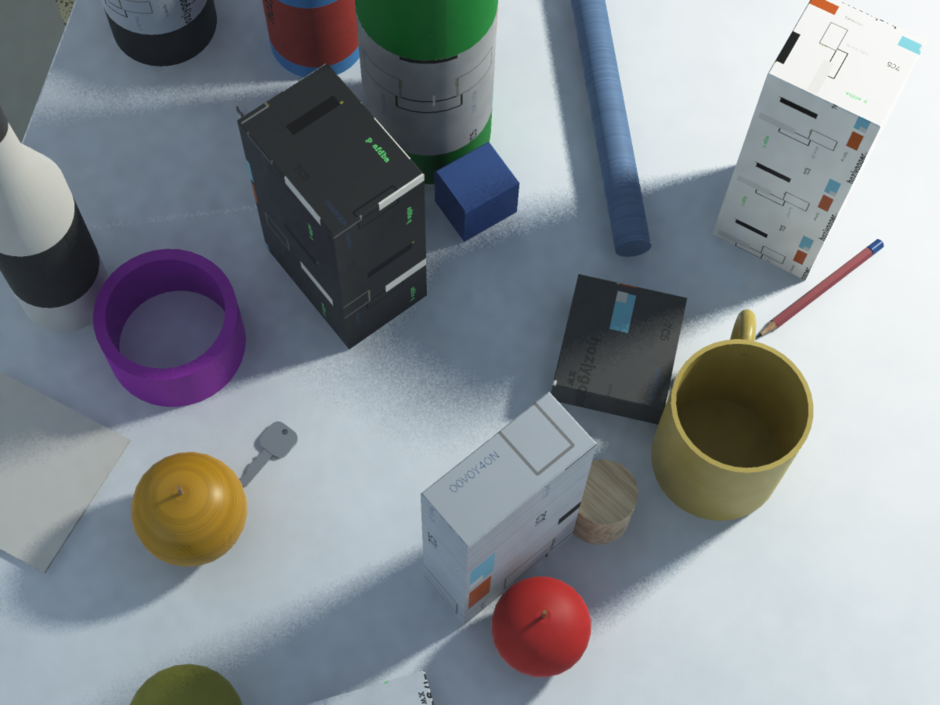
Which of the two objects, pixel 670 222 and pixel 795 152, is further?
pixel 670 222

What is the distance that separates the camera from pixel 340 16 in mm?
1076

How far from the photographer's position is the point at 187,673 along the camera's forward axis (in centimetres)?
91.7

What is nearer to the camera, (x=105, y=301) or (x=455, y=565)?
(x=455, y=565)

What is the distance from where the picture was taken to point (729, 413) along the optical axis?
1.038m

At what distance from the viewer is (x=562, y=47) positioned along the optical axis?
114.9 cm

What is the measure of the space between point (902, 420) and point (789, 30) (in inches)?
12.04

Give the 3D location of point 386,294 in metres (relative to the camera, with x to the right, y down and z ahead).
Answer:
(-0.054, -0.037, 1.022)

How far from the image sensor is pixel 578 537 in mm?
1007

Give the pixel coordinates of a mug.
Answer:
(731, 425)

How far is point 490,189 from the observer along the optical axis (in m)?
1.054

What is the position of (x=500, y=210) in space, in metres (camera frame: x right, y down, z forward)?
(0.021, -0.096, 1.077)

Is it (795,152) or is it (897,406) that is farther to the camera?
(897,406)

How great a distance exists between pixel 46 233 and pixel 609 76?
1.335 ft

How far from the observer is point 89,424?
1029mm

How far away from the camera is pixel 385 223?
935 mm

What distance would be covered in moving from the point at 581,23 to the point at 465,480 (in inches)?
16.96

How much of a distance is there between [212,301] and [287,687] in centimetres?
26.5
